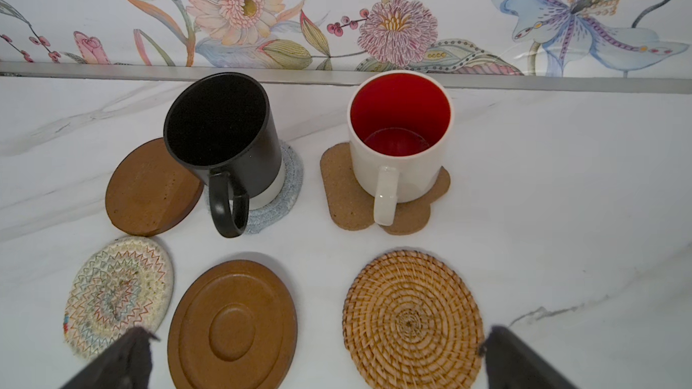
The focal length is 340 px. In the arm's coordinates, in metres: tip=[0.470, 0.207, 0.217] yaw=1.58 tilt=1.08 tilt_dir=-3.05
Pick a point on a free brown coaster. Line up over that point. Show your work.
Free brown coaster: at (231, 338)
Where the gripper would land: (355, 387)
Error right in the picture ≈ -0.099 m
Error up in the picture ≈ 0.032 m
Picture right, in the arm's axes = (cos(yaw), sin(yaw)) = (cos(1.58), sin(1.58)) = (-0.009, 1.000)
Picture up, in the arm's axes = (-sin(yaw), cos(yaw)) = (-1.000, -0.009)
Move = error right × picture right + error up × picture up = -0.099 × (-0.009, 1.000) + 0.032 × (-1.000, -0.009) = (-0.031, -0.099) m
New position = tip + move = (0.470, 0.207) + (-0.031, -0.099) = (0.439, 0.108) m
Distance to move = √((-0.031)² + (-0.099)²) = 0.104 m
Lined up to begin with (within 0.02 m)? 0.104 ≥ 0.02, so no
